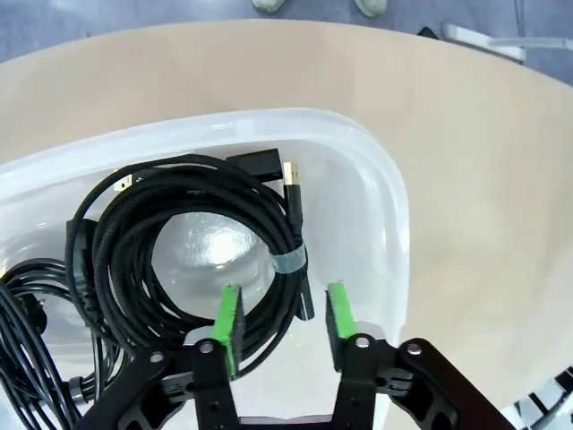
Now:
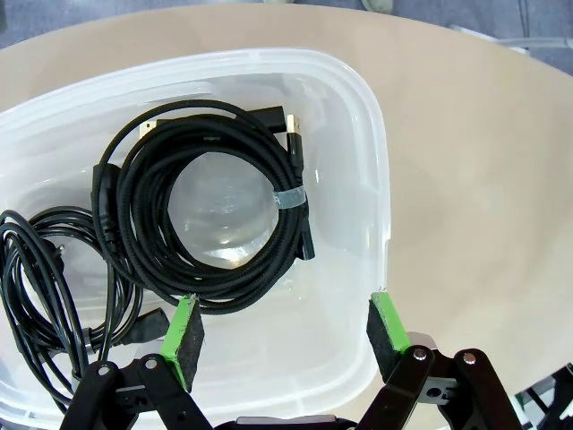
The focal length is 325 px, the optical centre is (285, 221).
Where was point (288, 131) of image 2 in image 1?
[285, 182]
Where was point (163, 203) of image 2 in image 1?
[146, 257]
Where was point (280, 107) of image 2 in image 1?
[275, 150]
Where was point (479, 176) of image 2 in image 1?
[488, 205]
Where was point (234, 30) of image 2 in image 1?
[219, 54]
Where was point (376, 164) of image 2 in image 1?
[395, 250]
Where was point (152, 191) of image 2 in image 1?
[132, 249]
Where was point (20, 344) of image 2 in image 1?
[11, 399]
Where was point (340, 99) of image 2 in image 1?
[356, 176]
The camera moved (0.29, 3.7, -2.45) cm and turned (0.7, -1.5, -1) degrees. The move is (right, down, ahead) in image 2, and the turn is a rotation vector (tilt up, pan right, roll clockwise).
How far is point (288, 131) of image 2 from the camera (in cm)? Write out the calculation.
Same point in image 1: (285, 182)
Lens distortion: small
With the camera's turn undone = (285, 182) rotated by (-0.7, 1.5, 1) degrees = (294, 186)
Shift in y = 186 - 131 = 55 px
Pixels from centre = 186 - 221 = -35 px
Depth = (focal length * move down - pixels from centre * move ahead) / shift = (325 * 3.7 - (-35) * (-2.45)) / 55 = (1202.5 - 85.75) / 55 = 1116.75 / 55 = 20.3 cm
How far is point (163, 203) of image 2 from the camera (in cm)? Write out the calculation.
Same point in image 1: (146, 257)
Lens distortion: too large to triangulate
Estimated depth ~ 21.1 cm
